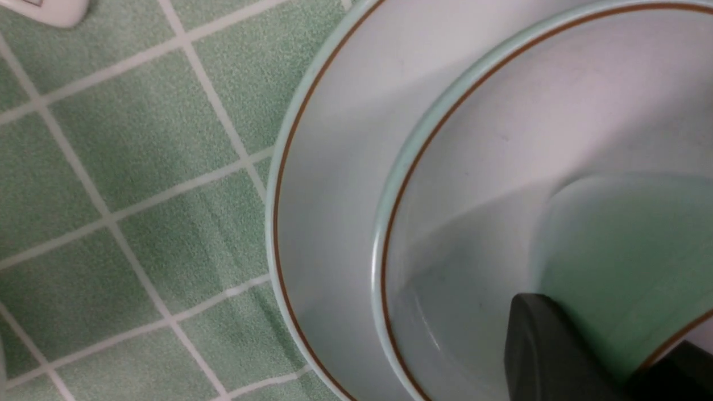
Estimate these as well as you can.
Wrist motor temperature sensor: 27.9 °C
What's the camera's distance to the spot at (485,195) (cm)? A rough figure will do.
16
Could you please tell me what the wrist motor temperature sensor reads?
27.9 °C
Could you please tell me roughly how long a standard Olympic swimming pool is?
50 metres
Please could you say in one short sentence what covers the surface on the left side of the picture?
It is a green cloth with a grid of white lines.
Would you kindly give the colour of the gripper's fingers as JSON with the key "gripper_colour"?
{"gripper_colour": "black"}
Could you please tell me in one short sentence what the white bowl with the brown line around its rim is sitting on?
The white bowl is sitting on a plate.
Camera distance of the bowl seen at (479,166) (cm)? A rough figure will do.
16
